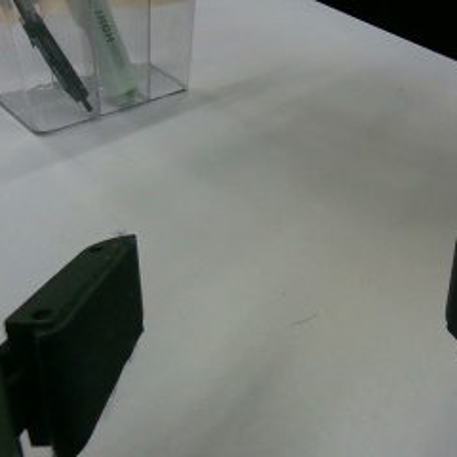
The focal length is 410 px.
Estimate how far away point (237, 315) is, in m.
0.186
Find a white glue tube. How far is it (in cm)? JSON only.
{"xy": [119, 80], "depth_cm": 27.4}
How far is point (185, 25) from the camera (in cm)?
29.2
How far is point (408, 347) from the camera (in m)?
0.190
